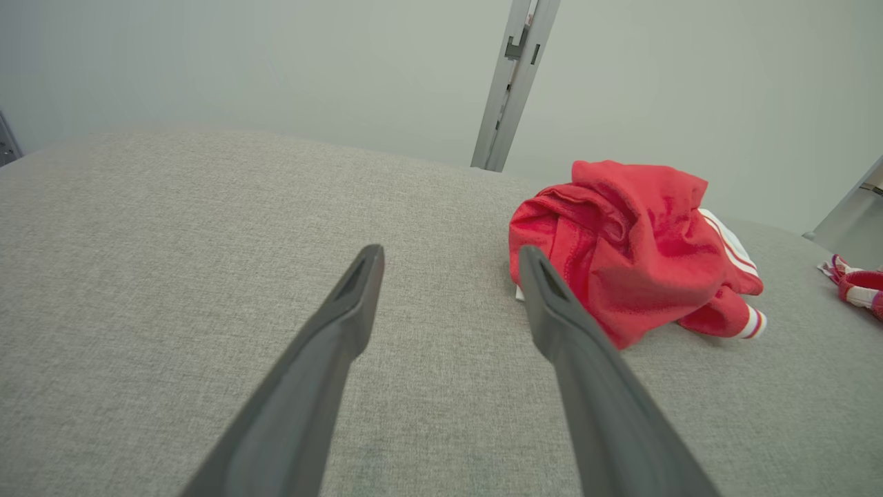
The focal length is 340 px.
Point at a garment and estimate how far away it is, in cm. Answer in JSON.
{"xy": [651, 261], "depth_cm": 18.5}
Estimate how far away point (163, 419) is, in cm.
14.4
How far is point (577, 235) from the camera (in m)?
0.221
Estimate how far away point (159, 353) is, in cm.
16.5
